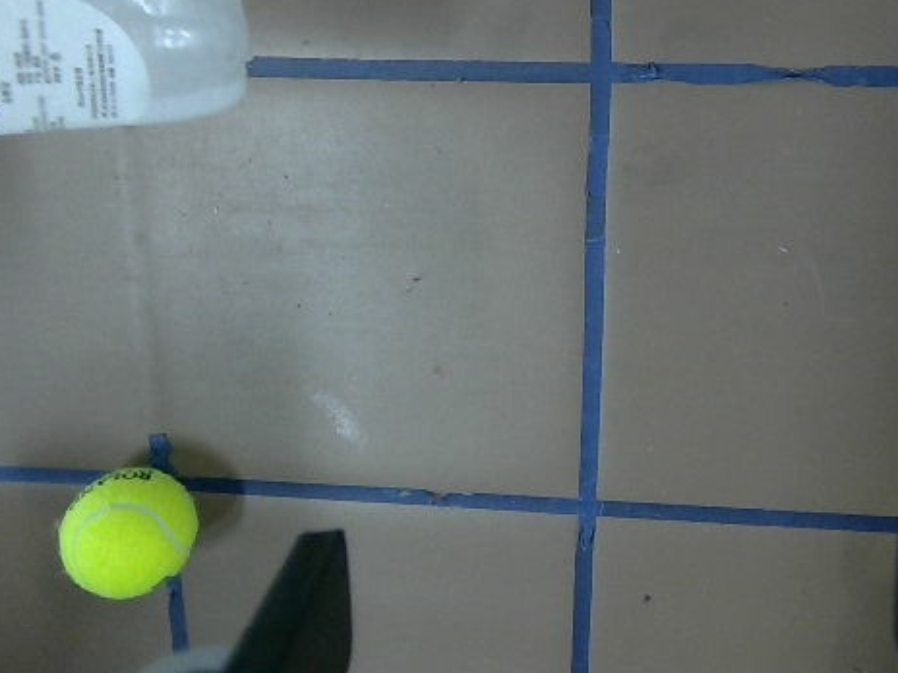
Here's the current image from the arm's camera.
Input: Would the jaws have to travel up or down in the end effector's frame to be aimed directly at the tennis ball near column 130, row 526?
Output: Down.
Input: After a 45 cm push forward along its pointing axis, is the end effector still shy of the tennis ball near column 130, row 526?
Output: Nope.
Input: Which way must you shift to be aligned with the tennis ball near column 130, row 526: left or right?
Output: Left.
